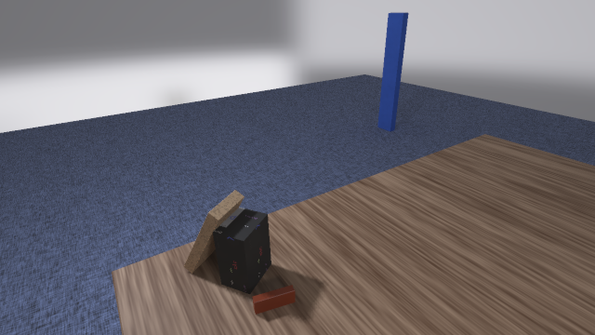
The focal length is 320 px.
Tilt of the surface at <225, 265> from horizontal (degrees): 90°
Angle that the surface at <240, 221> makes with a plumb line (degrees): 90°
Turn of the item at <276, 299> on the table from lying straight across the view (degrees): 20°
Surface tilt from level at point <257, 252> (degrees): 90°
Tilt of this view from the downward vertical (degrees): 64°
